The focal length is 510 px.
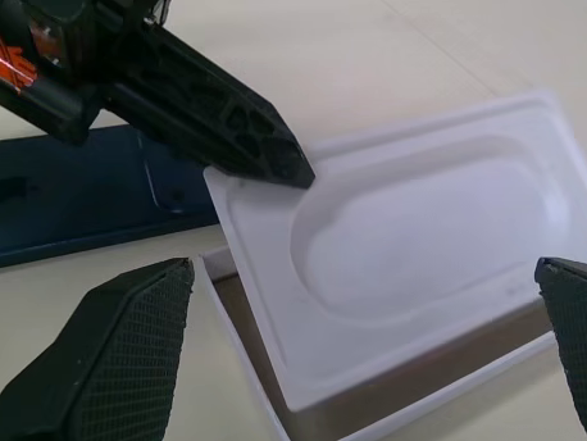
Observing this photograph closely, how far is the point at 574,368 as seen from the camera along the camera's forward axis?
0.082 meters

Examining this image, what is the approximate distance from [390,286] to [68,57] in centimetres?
12.0

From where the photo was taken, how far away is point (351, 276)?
17.3 centimetres

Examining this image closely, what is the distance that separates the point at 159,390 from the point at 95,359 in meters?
0.019

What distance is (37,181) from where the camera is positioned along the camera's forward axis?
9.60 inches

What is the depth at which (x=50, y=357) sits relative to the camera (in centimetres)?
6.5

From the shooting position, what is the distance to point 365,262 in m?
0.177

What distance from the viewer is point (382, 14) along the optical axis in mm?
394

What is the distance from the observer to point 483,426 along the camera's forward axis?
0.168 m

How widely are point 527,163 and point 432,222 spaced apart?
0.057m

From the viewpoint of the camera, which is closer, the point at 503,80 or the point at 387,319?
the point at 387,319

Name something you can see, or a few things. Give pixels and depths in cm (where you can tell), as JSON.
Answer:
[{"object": "white box", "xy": [291, 426]}, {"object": "white insert", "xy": [431, 235], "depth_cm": 18.7}]

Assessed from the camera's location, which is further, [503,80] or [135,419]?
[503,80]

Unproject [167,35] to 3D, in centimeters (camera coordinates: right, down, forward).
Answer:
(-3.7, -5.4, 15.2)

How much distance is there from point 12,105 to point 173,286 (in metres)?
0.095

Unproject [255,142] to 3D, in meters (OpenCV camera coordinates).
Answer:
(-0.012, -0.025, 0.163)

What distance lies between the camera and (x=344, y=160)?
7.22 inches

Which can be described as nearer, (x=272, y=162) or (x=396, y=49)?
(x=272, y=162)
